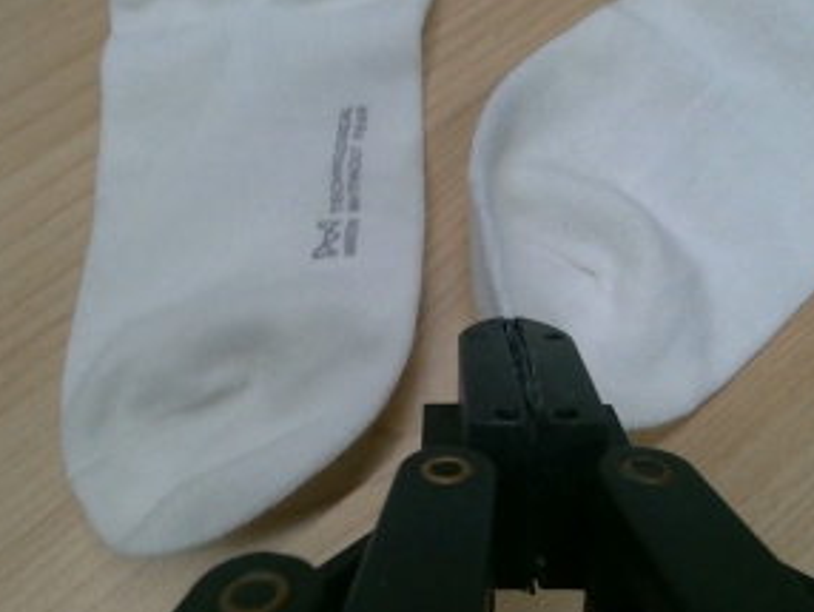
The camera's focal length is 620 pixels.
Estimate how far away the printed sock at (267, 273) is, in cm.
14.9
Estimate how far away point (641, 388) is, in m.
0.12
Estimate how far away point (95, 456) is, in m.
0.13
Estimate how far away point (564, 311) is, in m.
0.12
